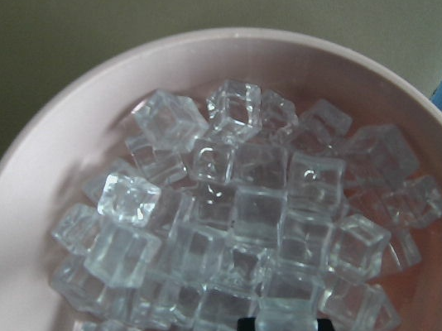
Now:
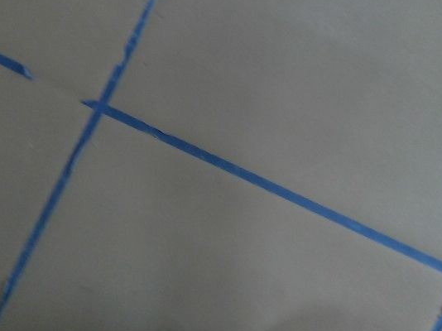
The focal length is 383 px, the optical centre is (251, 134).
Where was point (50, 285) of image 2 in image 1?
out of view
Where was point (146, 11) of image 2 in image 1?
out of view
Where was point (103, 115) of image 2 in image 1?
out of view
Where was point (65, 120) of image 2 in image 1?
out of view
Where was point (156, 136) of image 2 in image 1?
out of view
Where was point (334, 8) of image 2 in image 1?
out of view
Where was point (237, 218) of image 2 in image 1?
out of view
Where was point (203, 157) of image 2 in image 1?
out of view
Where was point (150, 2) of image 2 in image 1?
out of view
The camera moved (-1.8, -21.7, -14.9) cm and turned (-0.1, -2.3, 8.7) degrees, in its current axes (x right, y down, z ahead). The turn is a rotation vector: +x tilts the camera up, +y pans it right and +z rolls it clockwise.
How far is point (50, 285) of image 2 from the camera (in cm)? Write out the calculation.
Match in image 1: out of view, so can't triangulate
Estimated depth: about 38.3 cm
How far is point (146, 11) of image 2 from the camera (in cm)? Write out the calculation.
Match in image 1: out of view, so can't triangulate
Estimated depth: about 37.4 cm
